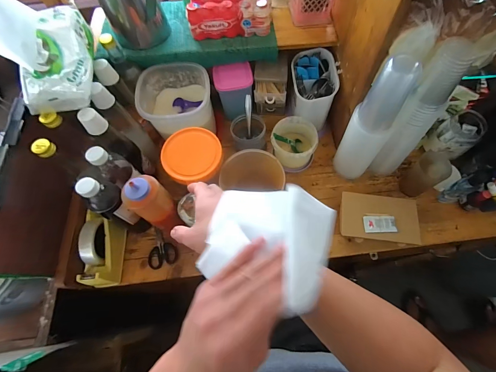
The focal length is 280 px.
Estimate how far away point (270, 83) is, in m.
0.733
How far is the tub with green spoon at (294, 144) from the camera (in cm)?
73.7
